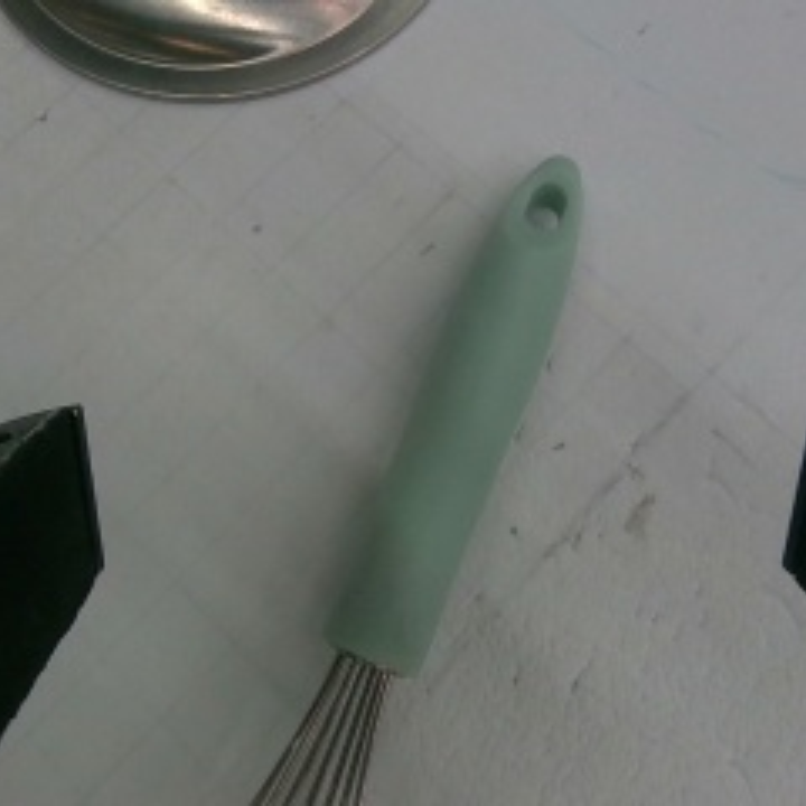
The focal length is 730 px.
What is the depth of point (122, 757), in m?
0.16
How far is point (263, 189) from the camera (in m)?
0.19
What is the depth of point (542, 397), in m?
0.18
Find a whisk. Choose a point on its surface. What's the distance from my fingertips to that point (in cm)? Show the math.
Where the fingertips would meet: pixel (419, 444), depth ~ 11.2 cm
Whisk: pixel (495, 344), depth ~ 15.9 cm
Ahead = object depth - fingertip depth = 15.9 - 11.2 = 4.7 cm
Right of the fingertips ~ 2.0 cm
Down from the fingertips ~ -1.9 cm
Total distance = sqrt(ahead**2 + right**2 + down**2) = sqrt(4.7**2 + 2.0**2 + (-1.9)**2) = 5.4 cm
